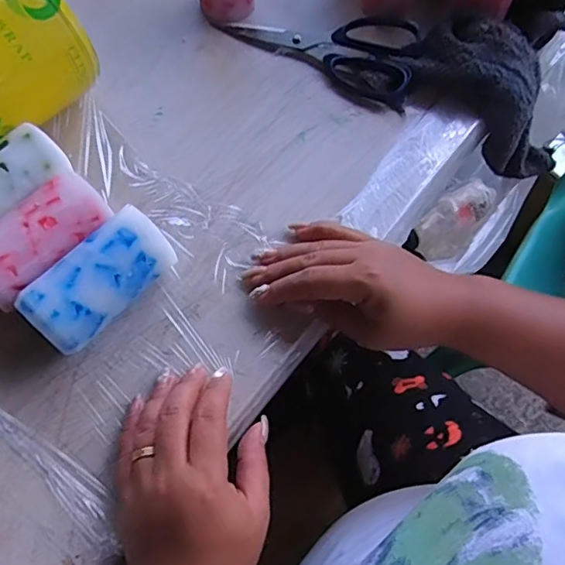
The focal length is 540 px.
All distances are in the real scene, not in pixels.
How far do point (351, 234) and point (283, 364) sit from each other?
104 millimetres

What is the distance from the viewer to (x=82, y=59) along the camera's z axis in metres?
0.405

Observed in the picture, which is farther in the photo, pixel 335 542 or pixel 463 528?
pixel 335 542

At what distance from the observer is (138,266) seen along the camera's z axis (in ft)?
1.132

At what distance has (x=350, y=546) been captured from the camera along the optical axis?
375 mm

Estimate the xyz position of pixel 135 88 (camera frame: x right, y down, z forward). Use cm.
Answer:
(-12.6, -16.5, 46.0)

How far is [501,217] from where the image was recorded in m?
0.527

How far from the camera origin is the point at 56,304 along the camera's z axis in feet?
1.059

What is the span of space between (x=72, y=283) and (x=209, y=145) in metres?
0.174

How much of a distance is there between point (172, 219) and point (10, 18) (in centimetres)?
17.2

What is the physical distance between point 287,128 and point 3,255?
238mm

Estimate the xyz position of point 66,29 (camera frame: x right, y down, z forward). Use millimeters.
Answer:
(-156, -183, 389)

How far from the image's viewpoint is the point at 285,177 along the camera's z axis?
1.412 feet

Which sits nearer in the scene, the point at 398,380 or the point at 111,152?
the point at 111,152

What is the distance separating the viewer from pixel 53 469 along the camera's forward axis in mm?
332

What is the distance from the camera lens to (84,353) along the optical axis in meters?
0.363

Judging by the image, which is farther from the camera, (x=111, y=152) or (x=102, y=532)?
(x=111, y=152)

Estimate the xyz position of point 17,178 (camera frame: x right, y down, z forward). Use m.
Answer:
(-0.181, -0.071, 0.368)

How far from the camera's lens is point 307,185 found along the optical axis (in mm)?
429

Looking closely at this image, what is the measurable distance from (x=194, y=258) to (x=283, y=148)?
122 mm

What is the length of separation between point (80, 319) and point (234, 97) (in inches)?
9.42

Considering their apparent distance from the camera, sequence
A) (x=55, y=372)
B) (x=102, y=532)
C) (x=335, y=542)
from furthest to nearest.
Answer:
(x=335, y=542), (x=55, y=372), (x=102, y=532)

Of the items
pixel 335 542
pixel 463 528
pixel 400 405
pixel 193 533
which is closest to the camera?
pixel 463 528
